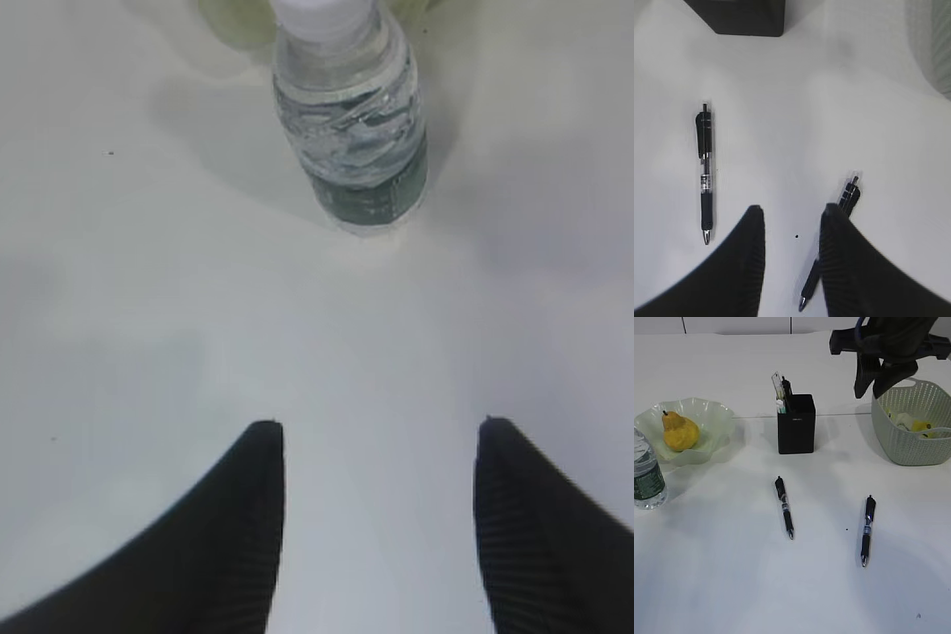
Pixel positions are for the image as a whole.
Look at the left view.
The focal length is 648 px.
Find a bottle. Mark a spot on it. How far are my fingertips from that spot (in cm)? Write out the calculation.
Where the fingertips would meet: at (379, 466), depth ~ 12.0 cm
Bottle: at (349, 119), depth ~ 22.9 cm
Forward = object depth - fingertip depth = 22.9 - 12.0 = 10.9 cm
Right of the fingertips ~ -0.8 cm
Down from the fingertips ~ -9.4 cm
Straight-line distance = sqrt(forward**2 + right**2 + down**2) = sqrt(10.9**2 + (-0.8)**2 + (-9.4)**2) = 14.4 cm
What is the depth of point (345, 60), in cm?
20.8
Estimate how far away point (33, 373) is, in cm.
35.6
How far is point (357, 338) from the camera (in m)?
0.340
